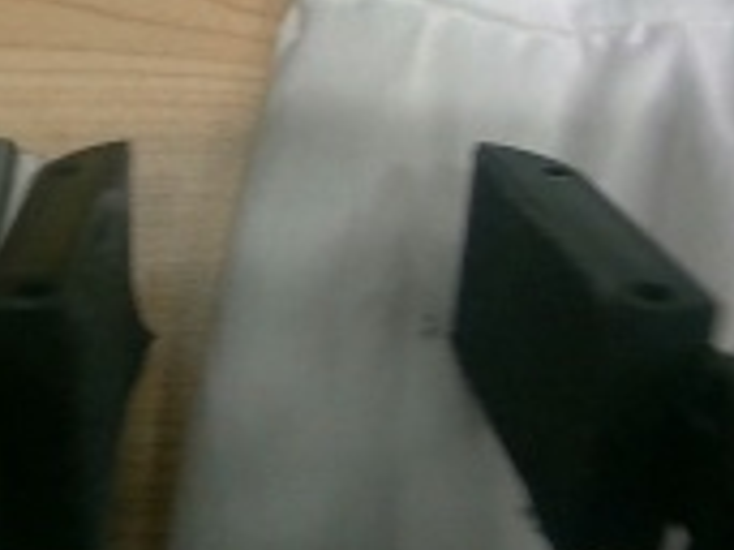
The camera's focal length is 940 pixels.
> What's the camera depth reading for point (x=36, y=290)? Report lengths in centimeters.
7.5 cm
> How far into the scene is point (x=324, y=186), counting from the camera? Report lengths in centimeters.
13.7 cm
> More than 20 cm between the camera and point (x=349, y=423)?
no
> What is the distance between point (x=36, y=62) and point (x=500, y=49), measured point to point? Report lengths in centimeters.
7.2 cm
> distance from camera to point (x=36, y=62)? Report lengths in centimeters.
13.4 cm
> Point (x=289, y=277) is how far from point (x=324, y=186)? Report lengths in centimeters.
1.4 cm
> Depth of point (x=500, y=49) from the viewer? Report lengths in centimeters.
14.8 cm
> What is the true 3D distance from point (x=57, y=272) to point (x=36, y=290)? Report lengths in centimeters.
0.3 cm
